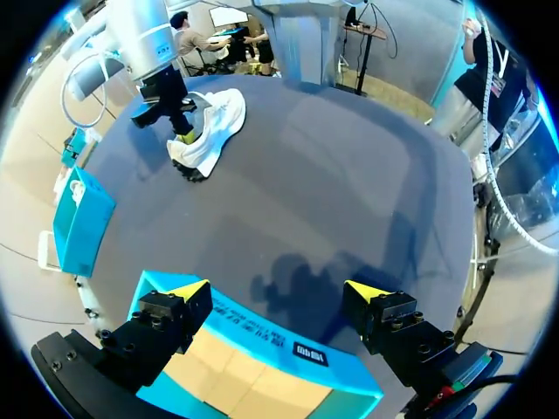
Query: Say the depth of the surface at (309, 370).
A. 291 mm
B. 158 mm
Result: B
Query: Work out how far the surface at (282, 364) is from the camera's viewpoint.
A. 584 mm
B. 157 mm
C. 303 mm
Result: B
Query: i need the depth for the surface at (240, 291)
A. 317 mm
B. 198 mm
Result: A
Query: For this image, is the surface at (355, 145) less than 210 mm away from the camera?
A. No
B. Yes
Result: A
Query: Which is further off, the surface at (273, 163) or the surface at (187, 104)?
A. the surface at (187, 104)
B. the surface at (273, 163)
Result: B
